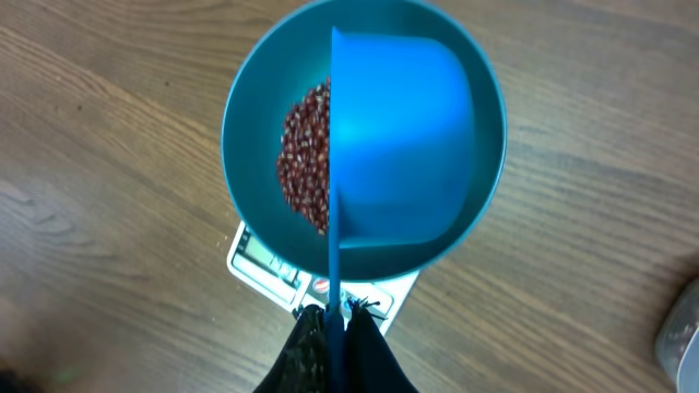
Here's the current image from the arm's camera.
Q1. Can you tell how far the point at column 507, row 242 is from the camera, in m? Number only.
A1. 0.274

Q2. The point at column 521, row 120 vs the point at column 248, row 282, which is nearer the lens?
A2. point at column 521, row 120

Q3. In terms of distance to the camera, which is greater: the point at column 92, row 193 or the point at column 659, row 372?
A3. point at column 92, row 193

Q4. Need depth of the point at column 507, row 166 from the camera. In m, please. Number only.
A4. 0.274

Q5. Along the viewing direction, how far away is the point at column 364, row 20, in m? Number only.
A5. 0.219

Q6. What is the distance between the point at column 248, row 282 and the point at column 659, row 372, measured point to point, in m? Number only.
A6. 0.319

